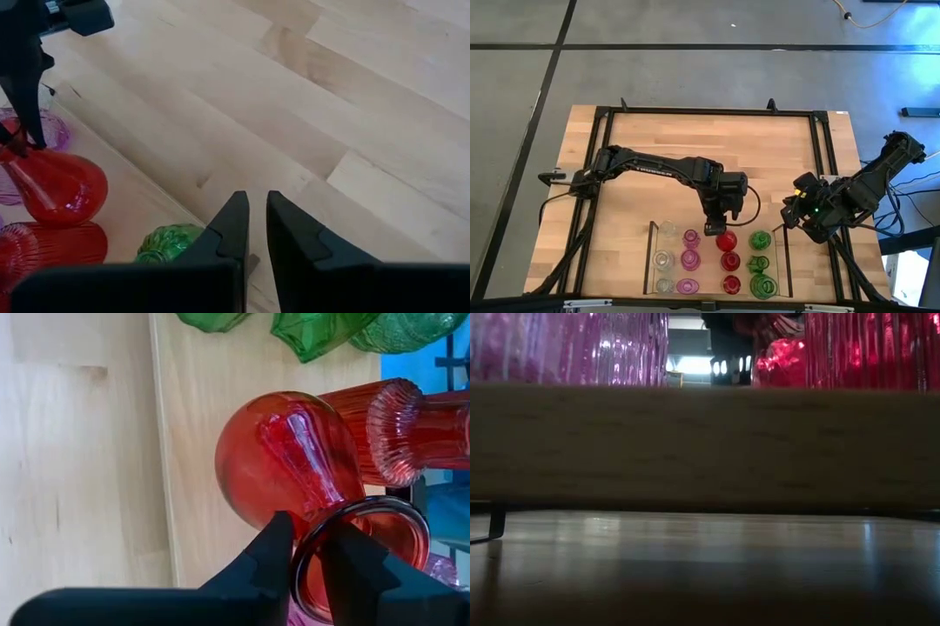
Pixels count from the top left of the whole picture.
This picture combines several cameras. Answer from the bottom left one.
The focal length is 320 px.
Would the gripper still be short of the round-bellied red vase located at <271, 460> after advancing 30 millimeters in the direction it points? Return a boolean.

False

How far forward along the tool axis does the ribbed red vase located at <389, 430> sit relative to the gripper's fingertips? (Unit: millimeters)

60 millimeters.

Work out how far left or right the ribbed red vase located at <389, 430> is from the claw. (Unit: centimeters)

Right: 4.7 centimeters.

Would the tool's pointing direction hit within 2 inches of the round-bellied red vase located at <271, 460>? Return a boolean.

True

